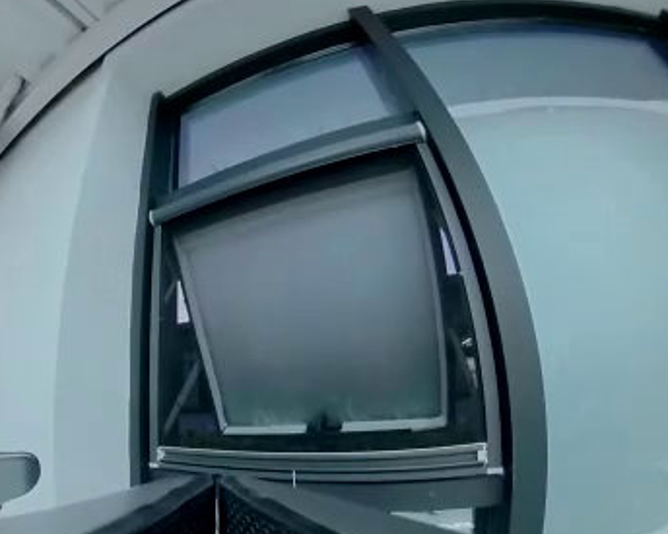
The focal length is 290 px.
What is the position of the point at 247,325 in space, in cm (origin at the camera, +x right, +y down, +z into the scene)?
(-27.9, 19.0, 93.2)

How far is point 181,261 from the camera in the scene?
907mm

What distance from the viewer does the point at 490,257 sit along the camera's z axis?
0.628 metres

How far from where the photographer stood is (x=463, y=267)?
657mm

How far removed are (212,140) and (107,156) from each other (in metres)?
0.483

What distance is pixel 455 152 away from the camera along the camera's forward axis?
734 mm

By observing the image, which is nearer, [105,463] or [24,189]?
[105,463]

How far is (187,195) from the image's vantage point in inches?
32.82

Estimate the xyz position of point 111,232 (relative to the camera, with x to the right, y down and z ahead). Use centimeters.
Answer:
(-62.9, -13.4, 70.2)

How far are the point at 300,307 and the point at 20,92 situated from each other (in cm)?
185.7

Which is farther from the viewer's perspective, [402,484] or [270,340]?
[270,340]

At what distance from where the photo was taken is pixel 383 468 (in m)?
0.545

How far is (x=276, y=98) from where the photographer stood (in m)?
1.174

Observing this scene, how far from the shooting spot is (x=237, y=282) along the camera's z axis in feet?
3.063

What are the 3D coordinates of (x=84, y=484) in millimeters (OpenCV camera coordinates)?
(-522, 480, 370)

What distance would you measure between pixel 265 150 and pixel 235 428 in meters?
1.049

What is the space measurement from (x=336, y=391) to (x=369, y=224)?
0.522 meters

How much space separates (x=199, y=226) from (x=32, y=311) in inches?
23.48

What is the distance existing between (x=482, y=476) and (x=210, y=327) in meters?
0.886

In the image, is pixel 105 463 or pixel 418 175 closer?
pixel 105 463

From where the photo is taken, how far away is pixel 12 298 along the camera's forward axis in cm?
52.2
